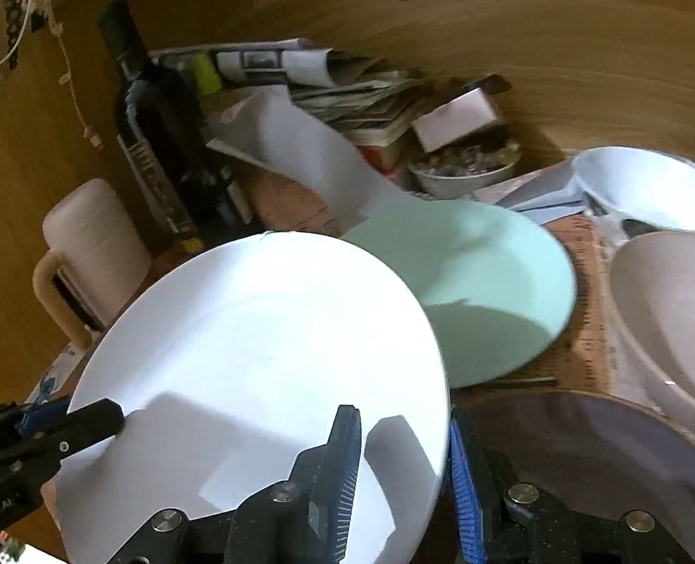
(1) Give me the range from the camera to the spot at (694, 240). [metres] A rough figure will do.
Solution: 0.17
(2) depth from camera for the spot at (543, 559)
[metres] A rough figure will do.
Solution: 0.05
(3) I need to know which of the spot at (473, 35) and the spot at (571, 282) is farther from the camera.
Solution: spot at (473, 35)
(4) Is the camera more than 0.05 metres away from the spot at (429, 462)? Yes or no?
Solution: Yes.
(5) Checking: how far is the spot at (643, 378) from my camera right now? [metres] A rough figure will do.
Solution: 0.13
